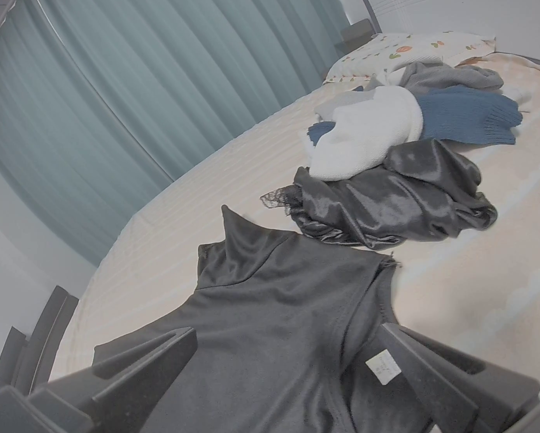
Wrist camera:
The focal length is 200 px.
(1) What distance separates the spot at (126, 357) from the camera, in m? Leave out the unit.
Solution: 0.053
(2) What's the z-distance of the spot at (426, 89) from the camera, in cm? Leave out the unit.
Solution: 24.3
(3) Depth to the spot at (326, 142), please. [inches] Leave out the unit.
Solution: 10.2
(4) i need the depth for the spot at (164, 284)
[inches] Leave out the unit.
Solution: 14.9
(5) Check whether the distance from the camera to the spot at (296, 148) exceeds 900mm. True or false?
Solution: False.
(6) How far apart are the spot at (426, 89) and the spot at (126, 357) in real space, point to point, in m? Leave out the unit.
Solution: 0.443
